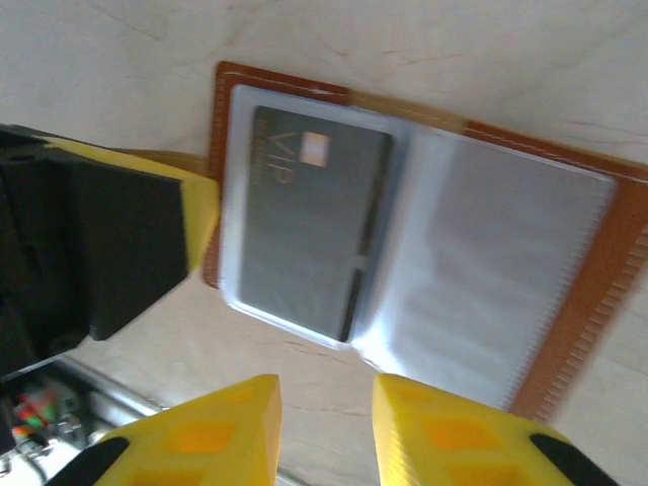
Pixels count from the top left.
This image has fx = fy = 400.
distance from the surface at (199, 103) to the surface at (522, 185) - 0.13 m
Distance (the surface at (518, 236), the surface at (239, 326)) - 0.14 m
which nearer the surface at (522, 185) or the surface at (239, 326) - The surface at (522, 185)
